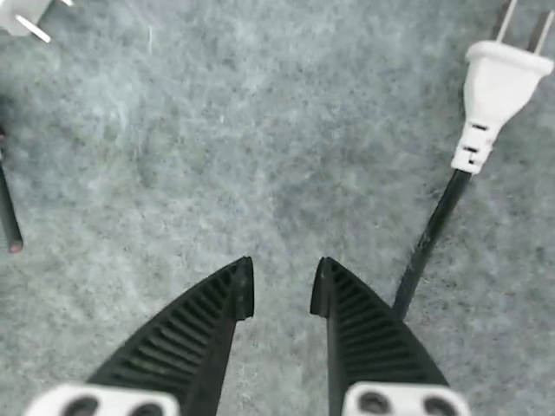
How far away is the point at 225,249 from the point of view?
149mm

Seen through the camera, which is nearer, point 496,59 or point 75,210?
point 496,59

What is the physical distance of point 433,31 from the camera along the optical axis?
0.432 feet

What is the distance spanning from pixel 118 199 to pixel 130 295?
0.038 meters

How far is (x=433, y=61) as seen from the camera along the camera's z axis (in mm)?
134

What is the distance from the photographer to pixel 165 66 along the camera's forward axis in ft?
0.445

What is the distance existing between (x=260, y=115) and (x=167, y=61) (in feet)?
0.119

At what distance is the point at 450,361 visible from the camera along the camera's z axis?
159mm

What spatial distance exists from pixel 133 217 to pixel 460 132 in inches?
4.80

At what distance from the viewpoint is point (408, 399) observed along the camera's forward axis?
7.4 cm

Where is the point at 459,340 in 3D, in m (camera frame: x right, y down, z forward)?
(0.073, 0.054, 0.157)

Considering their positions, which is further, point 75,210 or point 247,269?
point 75,210

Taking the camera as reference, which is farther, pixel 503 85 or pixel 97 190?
pixel 97 190

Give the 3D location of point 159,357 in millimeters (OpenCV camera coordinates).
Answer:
(-25, 33, 86)

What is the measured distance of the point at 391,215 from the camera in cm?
14.6

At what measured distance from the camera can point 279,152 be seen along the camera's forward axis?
141 millimetres

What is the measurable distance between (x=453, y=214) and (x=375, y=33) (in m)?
0.070
